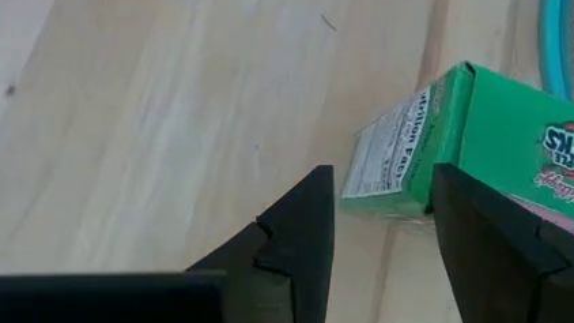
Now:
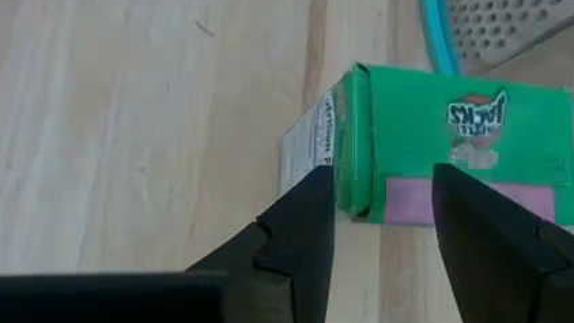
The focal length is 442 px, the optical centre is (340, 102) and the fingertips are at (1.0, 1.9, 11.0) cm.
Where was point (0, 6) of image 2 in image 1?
out of view
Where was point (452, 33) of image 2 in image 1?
[572, 60]
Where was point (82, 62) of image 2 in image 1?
[215, 40]
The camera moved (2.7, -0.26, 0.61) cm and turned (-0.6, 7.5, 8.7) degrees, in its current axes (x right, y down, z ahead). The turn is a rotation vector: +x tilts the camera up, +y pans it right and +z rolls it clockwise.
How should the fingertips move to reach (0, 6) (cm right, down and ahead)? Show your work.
In image 1: out of view, so can't triangulate
Depth ≈ 20.7 cm
Right of the camera ≈ -16.2 cm
Down from the camera ≈ -4.6 cm
From the fingertips = (right, down, depth) - fingertips = (-16.2, -4.6, 20.7) - (1.0, 1.9, 11.0) = (-17.2, -6.5, 9.7) cm
If I closed now, would that point be between the fingertips? no
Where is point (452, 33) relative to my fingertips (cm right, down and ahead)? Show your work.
In image 1: (572, 60)
Lens distortion: small
Corrected for the turn = (572, 60) rotated by (0.6, -7.5, -8.7) degrees = (494, 29)
Parallax in x = 494 - 452 = 42 px
Pixels from centre = 494 - 340 = 154 px
Depth = (focal length * move right - pixels from centre * move ahead) / parallax = (442 * 2.7 - 154 * 0.61) / 42 = (1193.4 - 93.94) / 42 = 1099.46 / 42 = 26.2 cm
Right of the camera = (x - centre x) * depth / focal length = (452 - 340) * 26.2 / 442 = 6.6 cm
Down from the camera = (y - centre y) * depth / focal length = (33 - 102) * 26.2 / 442 = -4.1 cm
From the fingertips = (right, down, depth) - fingertips = (6.6, -4.1, 26.2) - (1.0, 1.9, 11.0) = (5.6, -6.0, 15.2) cm
If I closed now, would that point be between the fingertips? no
